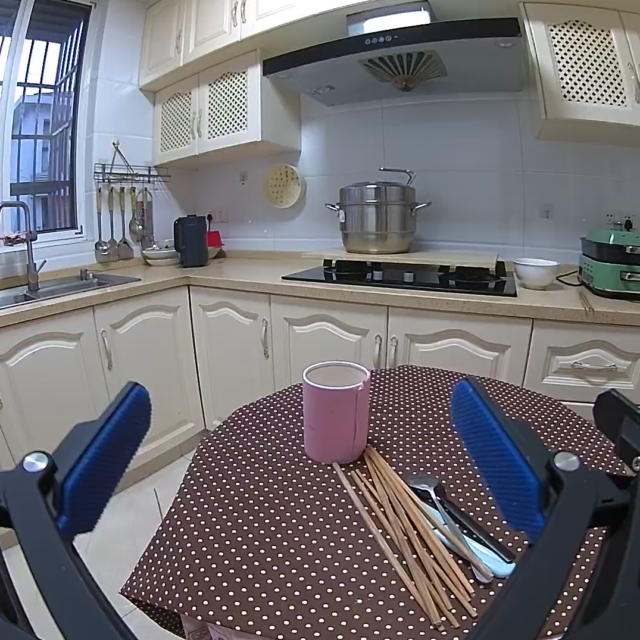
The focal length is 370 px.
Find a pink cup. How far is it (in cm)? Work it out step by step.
Position in the image: (336, 412)
Endpoints: (303, 412), (369, 412)
Size in pixels = 369 - 303 = 66 px
True size ~ 7.8 cm
Distance = focal length * true size / size in pixels = 370 * 7.8 / 66 = 43.7 cm
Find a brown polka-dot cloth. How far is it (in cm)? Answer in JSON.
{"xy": [273, 531], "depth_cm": 29.8}
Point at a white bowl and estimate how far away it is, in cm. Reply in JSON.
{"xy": [535, 273], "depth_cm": 92.4}
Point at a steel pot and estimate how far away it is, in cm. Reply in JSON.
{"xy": [377, 218], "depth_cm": 120.2}
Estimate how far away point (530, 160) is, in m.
1.178
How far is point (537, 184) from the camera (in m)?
1.181
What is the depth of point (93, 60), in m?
1.435
